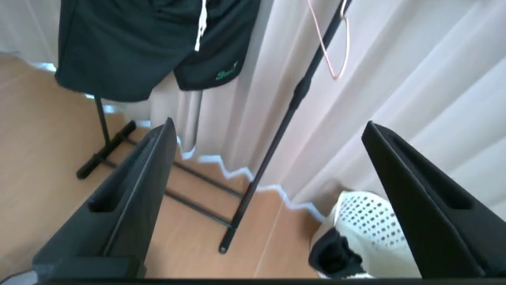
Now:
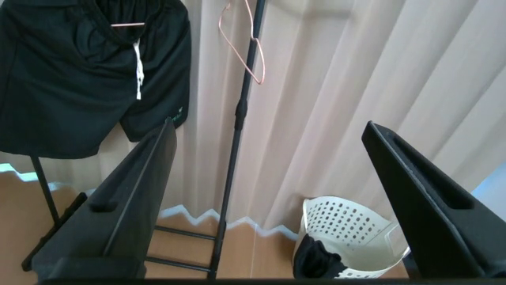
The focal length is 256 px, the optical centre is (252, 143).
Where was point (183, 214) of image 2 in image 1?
[219, 164]
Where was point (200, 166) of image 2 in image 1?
[244, 127]
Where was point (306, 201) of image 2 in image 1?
[344, 192]
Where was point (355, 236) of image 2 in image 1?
[384, 238]
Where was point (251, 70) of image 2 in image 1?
[326, 49]
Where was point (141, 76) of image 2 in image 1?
[203, 26]
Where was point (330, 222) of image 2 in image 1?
[362, 217]
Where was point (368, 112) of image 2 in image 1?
[452, 122]
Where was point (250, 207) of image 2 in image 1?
[284, 177]
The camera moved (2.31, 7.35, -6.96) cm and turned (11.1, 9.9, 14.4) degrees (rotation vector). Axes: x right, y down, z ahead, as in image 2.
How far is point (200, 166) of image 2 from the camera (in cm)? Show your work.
Same point in image 1: (244, 127)
Lens distortion: small
Without the rotation = (244, 127) rotated by (-11.1, -9.9, -14.4) degrees = (202, 185)
Disparity in y = 185 − 166 = 19 px
Pixels from centre = 185 − 143 = 42 px
Depth = (focal length × move down − pixels from centre × move ahead) ÷ disparity = (256 × 7.35 − 42 × (-6.96)) ÷ 19 = (1881.6 − (-292.32)) ÷ 19 = 2173.92 ÷ 19 = 114.4 cm
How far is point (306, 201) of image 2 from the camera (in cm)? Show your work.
Same point in image 1: (344, 192)
Lens distortion: small
Without the rotation = (344, 192) rotated by (-11.1, -9.9, -14.4) degrees = (315, 222)
Disparity in y = 222 − 201 = 21 px
Pixels from centre = 222 − 143 = 79 px
Depth = (focal length × move down − pixels from centre × move ahead) ÷ disparity = (256 × 7.35 − 79 × (-6.96)) ÷ 21 = (1881.6 − (-549.84)) ÷ 21 = 2431.44 ÷ 21 = 115.8 cm
